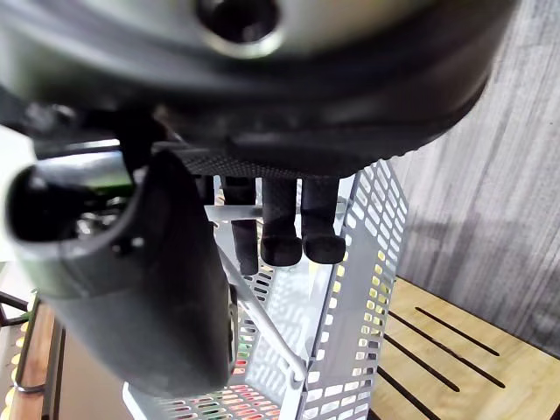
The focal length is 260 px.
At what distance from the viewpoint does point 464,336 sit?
1.825 ft

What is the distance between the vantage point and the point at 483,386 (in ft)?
1.49

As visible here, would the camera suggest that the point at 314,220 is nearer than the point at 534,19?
Yes

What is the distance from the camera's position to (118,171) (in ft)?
0.17

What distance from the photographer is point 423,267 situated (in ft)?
3.00

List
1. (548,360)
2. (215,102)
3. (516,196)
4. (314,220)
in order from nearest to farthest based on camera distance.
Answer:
(215,102), (314,220), (548,360), (516,196)

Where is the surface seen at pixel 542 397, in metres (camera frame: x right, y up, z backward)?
(0.437, -0.309, -0.433)

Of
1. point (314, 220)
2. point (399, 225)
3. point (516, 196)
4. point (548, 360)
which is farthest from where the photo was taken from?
point (516, 196)

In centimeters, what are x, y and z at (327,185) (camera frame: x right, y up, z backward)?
(1.9, 1.4, -12.0)

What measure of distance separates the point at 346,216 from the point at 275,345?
9.3cm

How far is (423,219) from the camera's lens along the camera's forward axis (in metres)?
0.89

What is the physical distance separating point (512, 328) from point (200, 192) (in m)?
0.93

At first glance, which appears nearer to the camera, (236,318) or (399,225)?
(236,318)

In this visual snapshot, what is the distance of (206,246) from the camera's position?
69 millimetres

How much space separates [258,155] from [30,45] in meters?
0.04

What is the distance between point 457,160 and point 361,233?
750 millimetres

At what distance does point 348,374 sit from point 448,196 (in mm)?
774

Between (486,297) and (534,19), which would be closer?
(534,19)

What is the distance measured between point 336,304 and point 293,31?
6.61 inches

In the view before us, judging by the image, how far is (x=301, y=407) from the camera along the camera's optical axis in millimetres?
168

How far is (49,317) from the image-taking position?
0.86 meters

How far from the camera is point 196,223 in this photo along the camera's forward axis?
0.06m

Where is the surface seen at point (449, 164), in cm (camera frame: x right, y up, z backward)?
(49.3, 15.2, -79.2)
